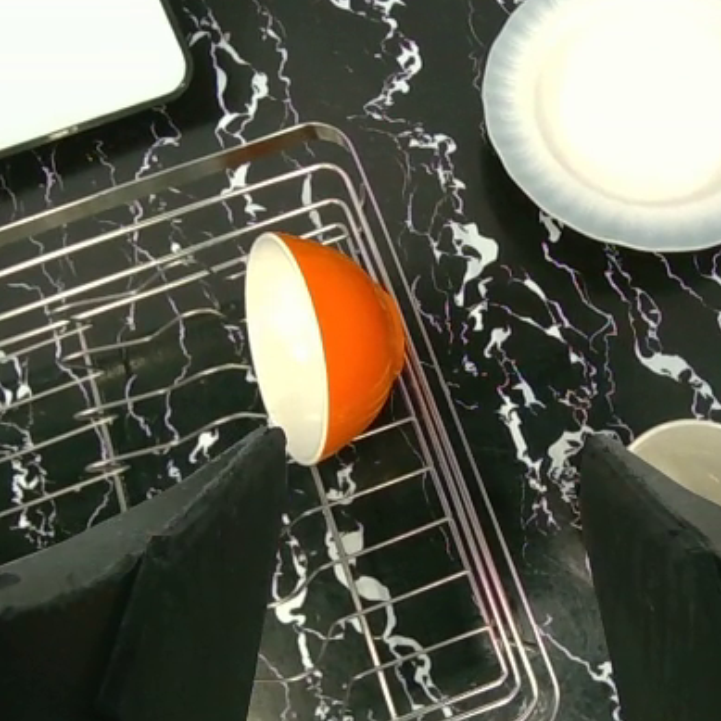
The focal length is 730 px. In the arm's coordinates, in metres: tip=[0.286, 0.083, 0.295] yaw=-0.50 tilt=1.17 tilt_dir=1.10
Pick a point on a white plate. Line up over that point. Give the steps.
White plate: at (655, 89)
Spot straight below the gripper: (472, 533)
Offset right in the image: about 0.127 m
Offset up in the image: about 0.280 m
Image right, in the arm's axes = (cos(yaw), sin(yaw)) = (cos(-0.50), sin(-0.50)) = (0.878, -0.479)
Image up, in the arm's axes = (-sin(yaw), cos(yaw)) = (0.479, 0.878)
Move = offset right * image right + offset up * image up = 0.127 * (0.878, -0.479) + 0.280 * (0.479, 0.878) = (0.246, 0.185) m
Goal = tip + move = (0.286, 0.083) + (0.246, 0.185) = (0.532, 0.268) m
Length of the move = sqrt(0.246^2 + 0.185^2) = 0.308 m
Already lined up (within 0.02 m)? 0.308 >= 0.02, so no
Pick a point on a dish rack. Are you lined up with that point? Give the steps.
Dish rack: at (45, 369)
Spot straight below the gripper: (472, 533)
Offset right in the image: about -0.267 m
Offset up in the image: about 0.103 m
Image right, in the arm's axes = (cos(yaw), sin(yaw)) = (cos(-0.50), sin(-0.50)) = (0.878, -0.479)
Image up, in the arm's axes = (-sin(yaw), cos(yaw)) = (0.479, 0.878)
Move = offset right * image right + offset up * image up = -0.267 * (0.878, -0.479) + 0.103 * (0.479, 0.878) = (-0.185, 0.218) m
Goal = tip + move = (0.286, 0.083) + (-0.185, 0.218) = (0.101, 0.301) m
Length of the move = sqrt((-0.185)^2 + 0.218^2) = 0.286 m
Lined up (within 0.02 m)? 0.286 >= 0.02, so no
